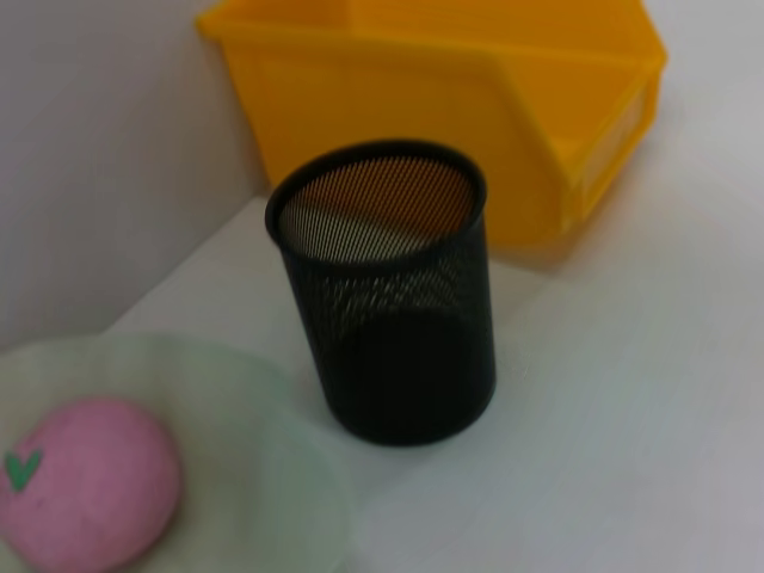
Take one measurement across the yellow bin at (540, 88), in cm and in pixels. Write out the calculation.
Actual size ≈ 22.5 cm
Edges: (252, 123), (649, 123)
Apparent size = 649 - 252 = 397 px
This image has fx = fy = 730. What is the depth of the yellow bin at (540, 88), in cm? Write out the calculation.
Distance = focal length · actual size / apparent size = 730 · 22.5 / 397 = 41.4 cm
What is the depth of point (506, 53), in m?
0.440
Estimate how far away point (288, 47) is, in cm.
37.1
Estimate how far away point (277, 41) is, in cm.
37.2
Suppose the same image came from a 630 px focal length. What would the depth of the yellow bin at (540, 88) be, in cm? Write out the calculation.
Distance = focal length · actual size / apparent size = 630 · 22.5 / 397 = 35.7 cm
